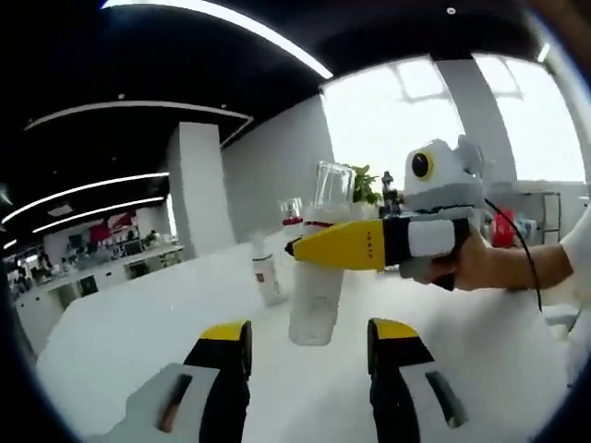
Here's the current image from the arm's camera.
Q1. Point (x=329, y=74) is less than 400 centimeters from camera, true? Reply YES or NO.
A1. YES

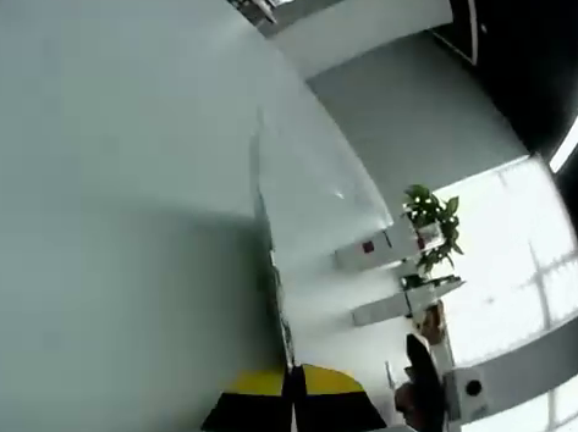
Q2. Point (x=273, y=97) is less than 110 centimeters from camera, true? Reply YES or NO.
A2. YES

